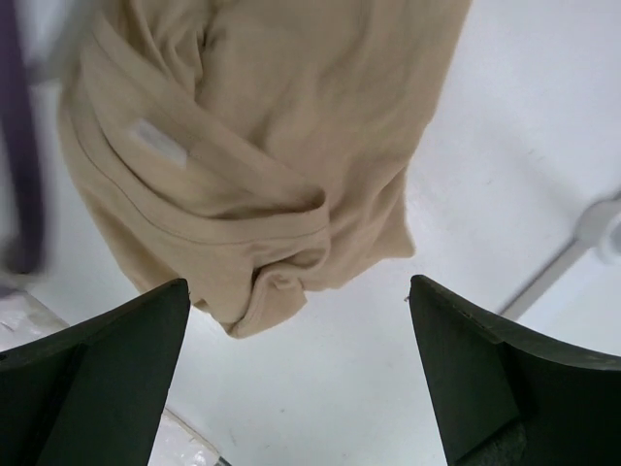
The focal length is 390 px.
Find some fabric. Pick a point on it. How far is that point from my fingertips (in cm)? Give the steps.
Where the fingertips would meet: at (299, 285), depth ~ 14.9 cm
Fabric: at (240, 135), depth ~ 23.8 cm
Ahead = object depth - fingertip depth = 23.8 - 14.9 = 8.9 cm
Right of the fingertips ~ -4.0 cm
Down from the fingertips ~ -8.2 cm
Total distance = sqrt(ahead**2 + right**2 + down**2) = sqrt(8.9**2 + (-4.0)**2 + (-8.2)**2) = 12.7 cm
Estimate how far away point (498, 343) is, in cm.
8.1
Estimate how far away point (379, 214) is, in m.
0.268
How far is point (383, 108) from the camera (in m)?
0.266
